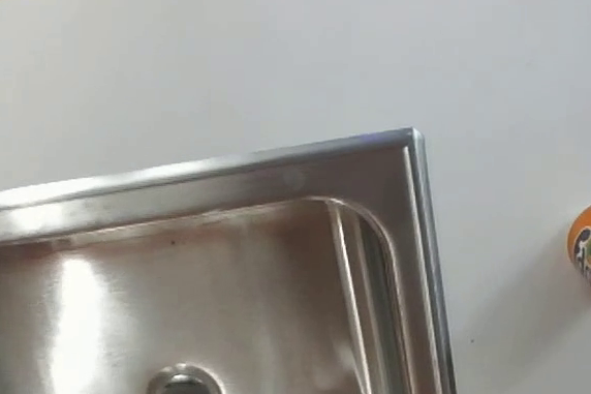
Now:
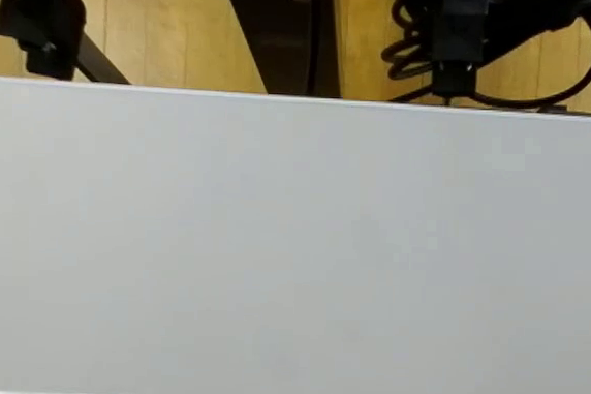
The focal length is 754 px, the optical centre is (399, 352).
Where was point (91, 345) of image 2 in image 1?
[378, 103]
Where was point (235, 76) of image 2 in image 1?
out of view
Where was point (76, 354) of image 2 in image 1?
[371, 109]
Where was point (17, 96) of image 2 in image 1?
out of view
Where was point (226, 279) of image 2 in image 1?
[447, 47]
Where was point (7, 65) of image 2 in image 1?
out of view
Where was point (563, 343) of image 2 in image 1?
out of view
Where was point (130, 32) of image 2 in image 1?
out of view
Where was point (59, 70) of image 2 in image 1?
out of view
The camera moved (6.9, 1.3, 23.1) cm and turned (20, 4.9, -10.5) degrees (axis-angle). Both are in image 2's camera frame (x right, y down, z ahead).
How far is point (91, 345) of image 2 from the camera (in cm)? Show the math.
Match in image 1: (378, 103)
Lens distortion: small
Corrected for the turn = (378, 103) rotated by (-20, -4.9, 10.5) degrees = (336, 368)
Parallax in x = 336 - 91 = 245 px
Pixels from centre = 336 - 399 = -63 px
Depth = (focal length · move right - pixels from centre · move ahead) / parallax = (754 · 6.9 - (-63) · 23.1) / 245 = (5202.6 - (-1455.3)) / 245 = 6657.9 / 245 = 27.2 cm
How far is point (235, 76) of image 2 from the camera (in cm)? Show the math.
Match in image 1: out of view, so can't triangulate
Estimated depth ≈ 109.0 cm
